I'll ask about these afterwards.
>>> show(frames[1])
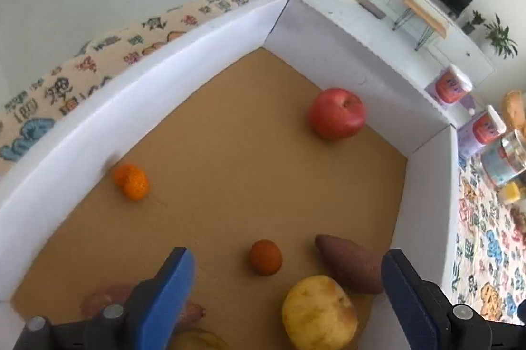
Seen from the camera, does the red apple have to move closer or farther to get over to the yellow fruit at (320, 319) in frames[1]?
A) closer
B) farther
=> A) closer
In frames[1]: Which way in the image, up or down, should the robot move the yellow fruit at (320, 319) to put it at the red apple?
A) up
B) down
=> A) up
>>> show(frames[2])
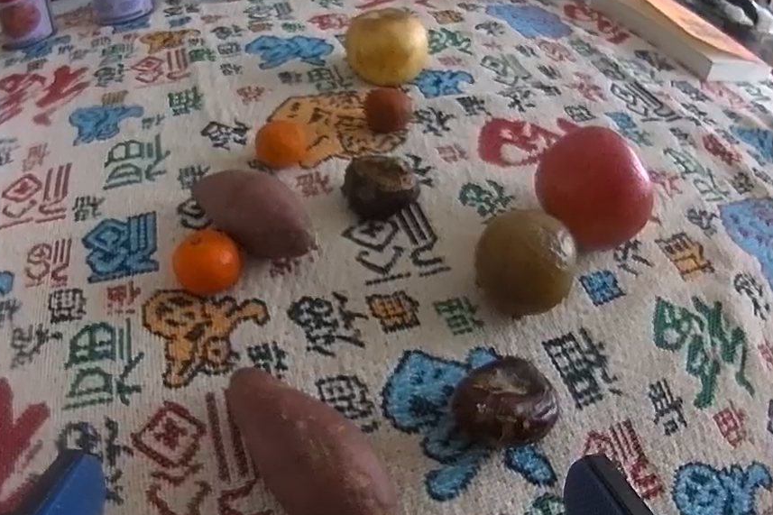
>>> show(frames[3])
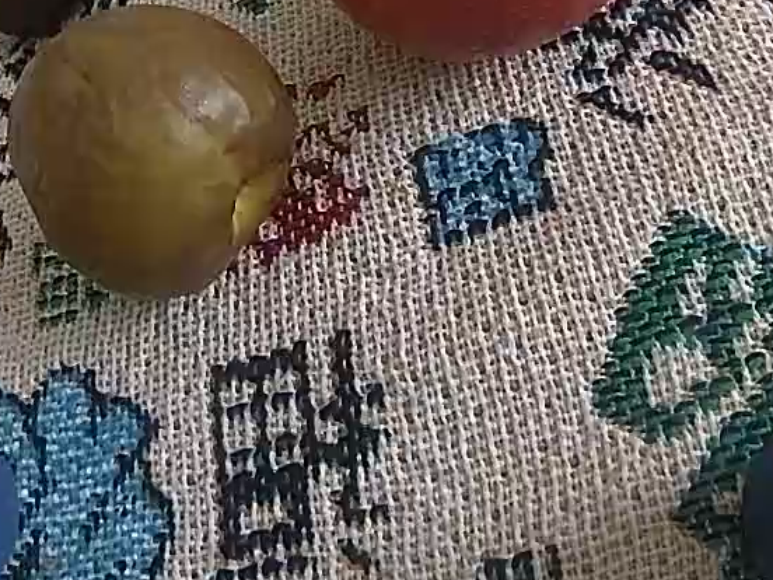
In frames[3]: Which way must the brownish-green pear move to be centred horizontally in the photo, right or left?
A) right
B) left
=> A) right
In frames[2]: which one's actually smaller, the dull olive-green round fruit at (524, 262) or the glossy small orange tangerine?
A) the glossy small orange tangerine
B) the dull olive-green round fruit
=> A) the glossy small orange tangerine
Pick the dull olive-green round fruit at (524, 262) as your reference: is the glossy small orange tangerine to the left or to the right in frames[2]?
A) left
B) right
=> A) left
